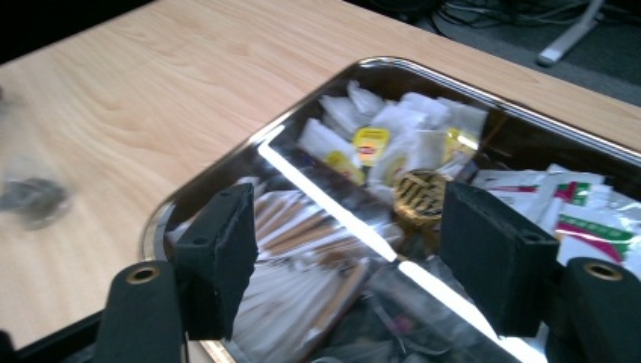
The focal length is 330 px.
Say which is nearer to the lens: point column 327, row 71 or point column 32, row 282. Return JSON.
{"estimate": "point column 32, row 282"}
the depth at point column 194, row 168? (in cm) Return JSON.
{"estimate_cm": 31}
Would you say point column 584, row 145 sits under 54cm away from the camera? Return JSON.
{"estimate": true}
